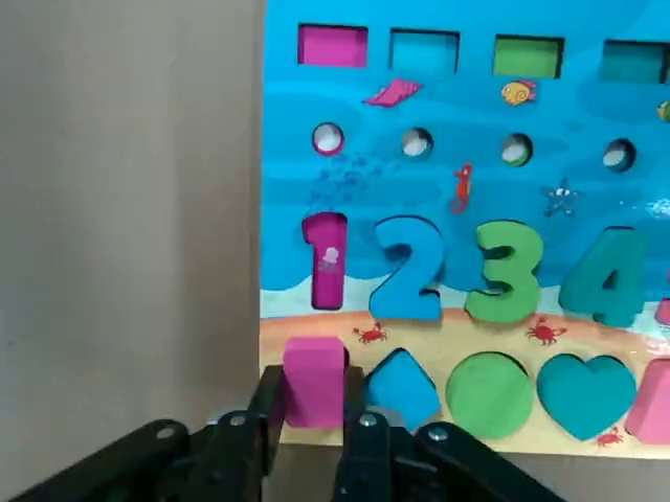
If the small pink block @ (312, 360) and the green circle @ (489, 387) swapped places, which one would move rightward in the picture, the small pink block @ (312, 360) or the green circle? the small pink block
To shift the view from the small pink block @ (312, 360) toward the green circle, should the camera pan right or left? right
